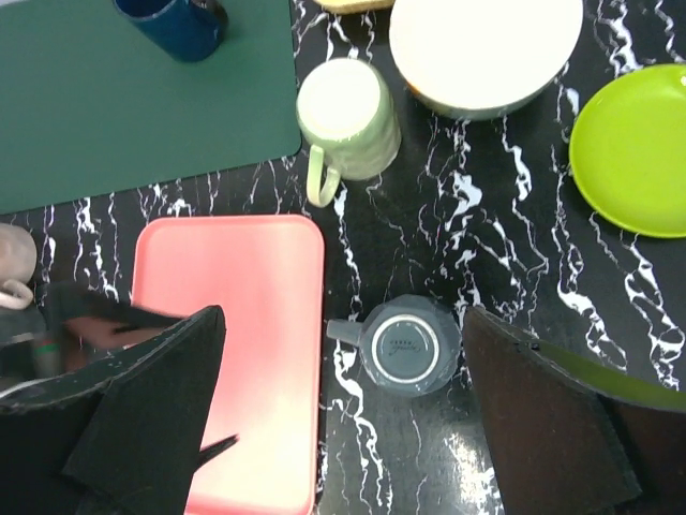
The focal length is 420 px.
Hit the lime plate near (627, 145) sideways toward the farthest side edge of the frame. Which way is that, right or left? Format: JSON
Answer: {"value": "left"}
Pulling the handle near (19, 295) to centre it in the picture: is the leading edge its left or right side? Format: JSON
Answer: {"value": "right"}
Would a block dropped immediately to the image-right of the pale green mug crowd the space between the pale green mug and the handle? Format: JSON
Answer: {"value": "no"}
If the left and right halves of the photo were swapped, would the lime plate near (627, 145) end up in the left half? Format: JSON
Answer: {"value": "yes"}
